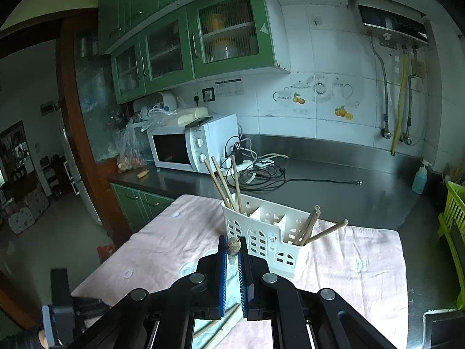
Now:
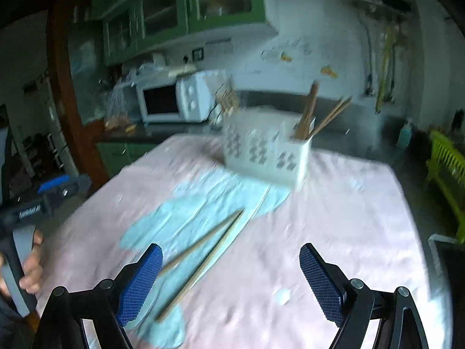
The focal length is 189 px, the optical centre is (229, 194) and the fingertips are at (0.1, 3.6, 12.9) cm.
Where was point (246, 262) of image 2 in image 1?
out of view
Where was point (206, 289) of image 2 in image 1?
out of view
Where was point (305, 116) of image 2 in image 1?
[304, 230]
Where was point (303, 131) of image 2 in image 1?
[300, 240]
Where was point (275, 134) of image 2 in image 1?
[274, 236]
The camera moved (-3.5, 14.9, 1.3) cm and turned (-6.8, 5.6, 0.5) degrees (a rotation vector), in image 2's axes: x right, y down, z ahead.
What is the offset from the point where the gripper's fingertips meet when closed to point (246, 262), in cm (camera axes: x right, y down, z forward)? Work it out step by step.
Same point in image 1: out of view, so can't triangulate
Depth ≈ 26.1 cm
Right of the camera ≈ 2.5 cm
Down from the camera ≈ 9.9 cm
From the fingertips = (right, down, depth) - fingertips = (2.5, 9.9, 26.1) - (0.1, 3.6, 12.9) = (2.4, 6.3, 13.2) cm
Would closing now pinch that exact spot? no
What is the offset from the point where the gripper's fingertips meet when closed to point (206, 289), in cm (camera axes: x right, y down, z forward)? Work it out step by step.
Same point in image 1: out of view, so can't triangulate
Depth ≈ 23.2 cm
Right of the camera ≈ -3.1 cm
Down from the camera ≈ 12.9 cm
From the fingertips = (right, down, depth) - fingertips = (-3.1, 12.9, 23.2) - (0.1, 3.6, 12.9) = (-3.2, 9.3, 10.3) cm
Would closing now pinch that exact spot? no
